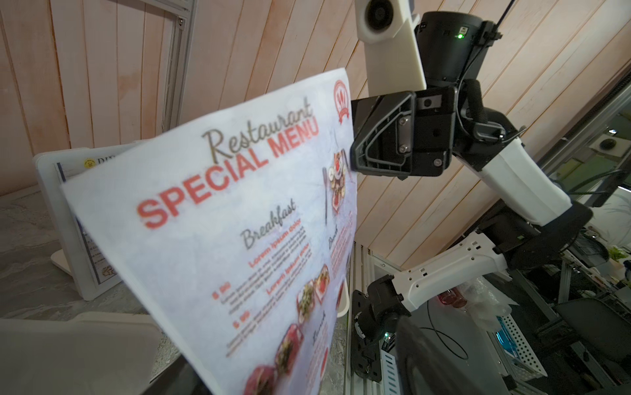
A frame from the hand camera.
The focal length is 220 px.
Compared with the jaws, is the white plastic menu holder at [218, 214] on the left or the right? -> Left.
